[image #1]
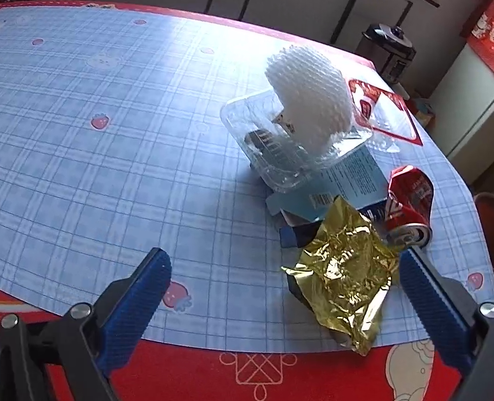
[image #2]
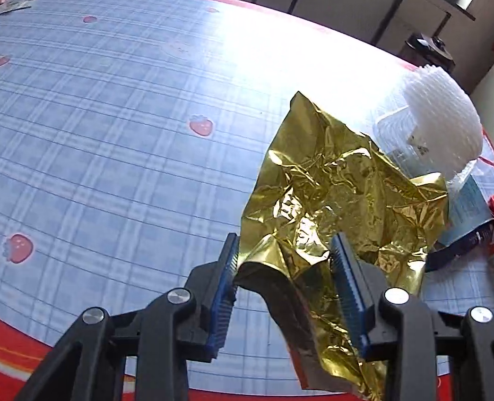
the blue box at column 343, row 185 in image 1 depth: 327 mm
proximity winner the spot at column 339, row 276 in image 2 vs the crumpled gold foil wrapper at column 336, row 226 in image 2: the spot at column 339, row 276 in image 2
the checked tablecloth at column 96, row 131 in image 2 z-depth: 248 mm
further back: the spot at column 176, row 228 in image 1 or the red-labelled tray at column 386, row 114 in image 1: the red-labelled tray at column 386, row 114 in image 1
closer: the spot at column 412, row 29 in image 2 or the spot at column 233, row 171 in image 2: the spot at column 233, row 171 in image 2
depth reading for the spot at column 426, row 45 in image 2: 975 mm
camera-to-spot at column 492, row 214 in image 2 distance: 282 mm
